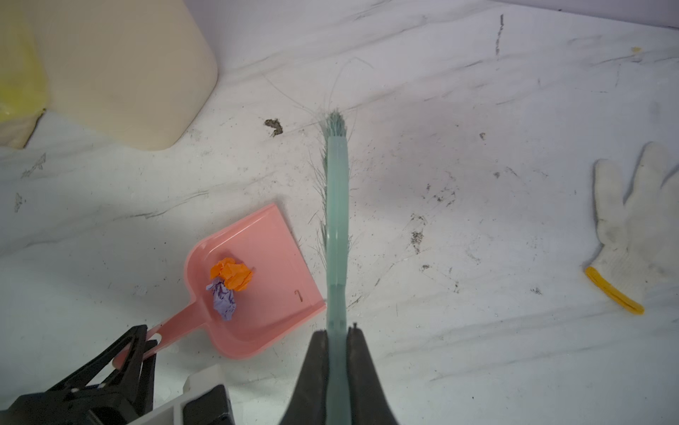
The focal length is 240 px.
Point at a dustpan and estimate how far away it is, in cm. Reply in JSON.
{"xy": [281, 300], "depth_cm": 31.0}
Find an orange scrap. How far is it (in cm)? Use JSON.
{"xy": [237, 275], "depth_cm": 30.0}
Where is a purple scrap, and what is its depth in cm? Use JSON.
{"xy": [222, 295], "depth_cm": 29.0}
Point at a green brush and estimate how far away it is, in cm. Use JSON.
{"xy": [338, 329], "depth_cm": 8.8}
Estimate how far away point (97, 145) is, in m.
0.367
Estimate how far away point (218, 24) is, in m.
0.399
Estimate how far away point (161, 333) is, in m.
0.252
